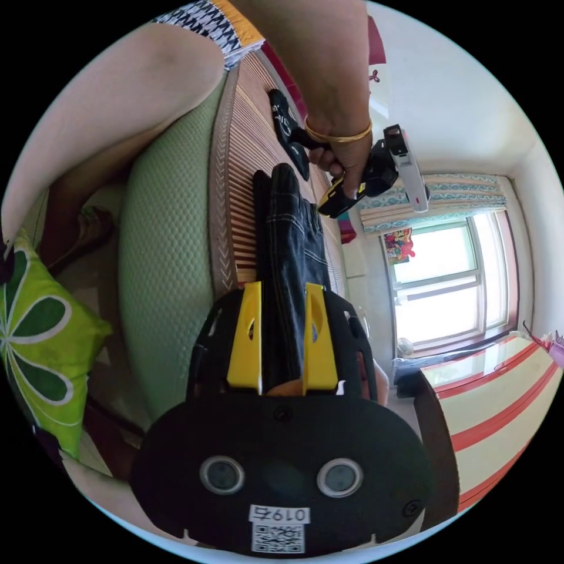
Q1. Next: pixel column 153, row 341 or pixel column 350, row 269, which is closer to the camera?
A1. Pixel column 153, row 341 is closest.

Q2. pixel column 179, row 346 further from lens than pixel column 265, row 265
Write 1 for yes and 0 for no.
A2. 0

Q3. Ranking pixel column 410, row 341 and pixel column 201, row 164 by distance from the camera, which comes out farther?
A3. Pixel column 410, row 341 is further away.

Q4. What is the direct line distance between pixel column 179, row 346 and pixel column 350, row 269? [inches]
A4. Roughly 100.2 in.

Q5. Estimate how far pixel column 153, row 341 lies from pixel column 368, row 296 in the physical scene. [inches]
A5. About 104.9 in apart.

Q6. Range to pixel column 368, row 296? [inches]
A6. Approximately 93.3 in.

